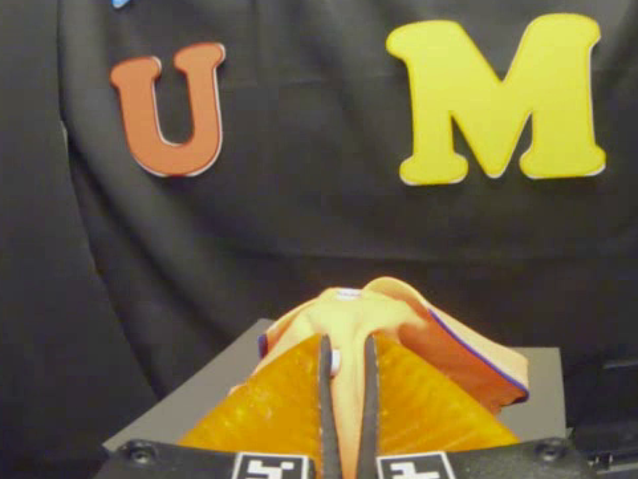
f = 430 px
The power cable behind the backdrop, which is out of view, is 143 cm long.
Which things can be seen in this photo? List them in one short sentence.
There are two large letters, a dark curtain, a grey platform, an orange cloth item and a gripper with black-and-white markers.
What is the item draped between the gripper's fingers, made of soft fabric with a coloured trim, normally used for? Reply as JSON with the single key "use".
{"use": "being worn as clothing"}
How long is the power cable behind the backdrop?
143 cm
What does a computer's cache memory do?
It keeps frequently used data close at hand so the processor can reach it faster.
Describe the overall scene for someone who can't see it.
A gripper with amber-coloured fingers reaches in from the bottom towards a piece of soft orange fabric on a grey surface. Behind it hangs a dark cloth backdrop decorated with big, colourful letters.
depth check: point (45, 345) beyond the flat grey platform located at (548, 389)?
yes
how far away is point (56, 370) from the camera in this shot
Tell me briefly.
Roughly 33.2 inches.
